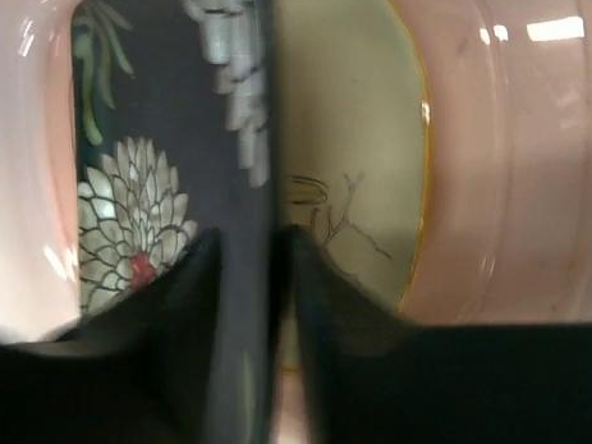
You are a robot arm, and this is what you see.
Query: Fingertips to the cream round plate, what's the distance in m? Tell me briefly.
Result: Around 0.090m to the cream round plate.
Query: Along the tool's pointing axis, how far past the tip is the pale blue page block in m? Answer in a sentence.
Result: I can't tell, because I don't see any pale blue page block.
